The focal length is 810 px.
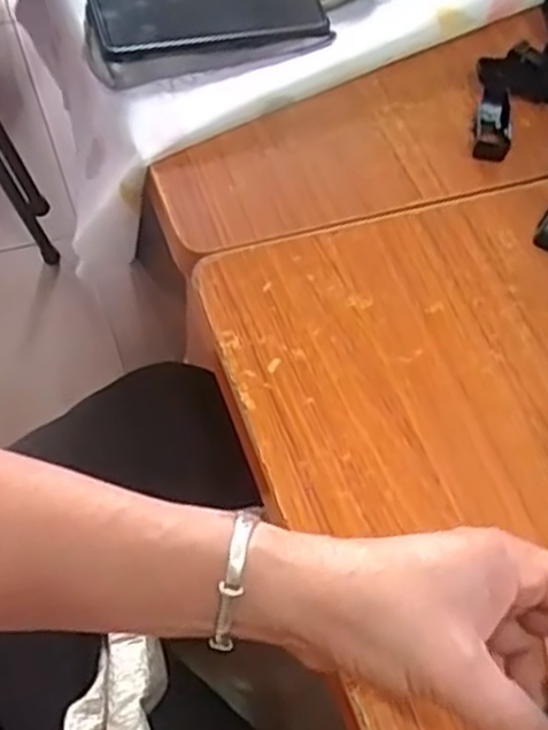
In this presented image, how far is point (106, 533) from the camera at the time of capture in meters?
0.312

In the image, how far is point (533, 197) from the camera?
1.743ft

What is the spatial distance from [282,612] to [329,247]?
25.6 cm

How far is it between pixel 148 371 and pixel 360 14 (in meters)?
0.303

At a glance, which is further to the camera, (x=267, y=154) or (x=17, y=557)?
(x=267, y=154)

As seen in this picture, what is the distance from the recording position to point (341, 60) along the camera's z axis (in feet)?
1.852

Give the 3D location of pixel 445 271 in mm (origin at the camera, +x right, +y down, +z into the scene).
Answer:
(103, -56, 494)

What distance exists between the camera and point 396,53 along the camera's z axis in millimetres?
576

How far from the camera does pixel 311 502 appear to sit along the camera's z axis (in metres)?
0.415

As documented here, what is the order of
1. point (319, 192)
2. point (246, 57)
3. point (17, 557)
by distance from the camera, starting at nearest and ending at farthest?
1. point (17, 557)
2. point (319, 192)
3. point (246, 57)

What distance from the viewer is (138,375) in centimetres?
59.8

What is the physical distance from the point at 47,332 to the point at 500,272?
79.9 centimetres

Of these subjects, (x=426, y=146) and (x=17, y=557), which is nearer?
(x=17, y=557)

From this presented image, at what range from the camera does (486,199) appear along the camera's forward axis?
20.84 inches

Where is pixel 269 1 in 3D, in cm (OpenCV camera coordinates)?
(-0.3, -25.2, 57.1)

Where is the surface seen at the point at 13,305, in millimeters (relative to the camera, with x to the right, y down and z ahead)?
(-370, -83, 1144)

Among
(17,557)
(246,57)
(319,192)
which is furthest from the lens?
(246,57)

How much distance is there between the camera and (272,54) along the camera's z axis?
1.848ft

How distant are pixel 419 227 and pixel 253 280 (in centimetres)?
11.3

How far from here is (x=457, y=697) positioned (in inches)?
11.57

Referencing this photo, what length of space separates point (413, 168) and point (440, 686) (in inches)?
13.62

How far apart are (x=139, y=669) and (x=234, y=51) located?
40.6 centimetres
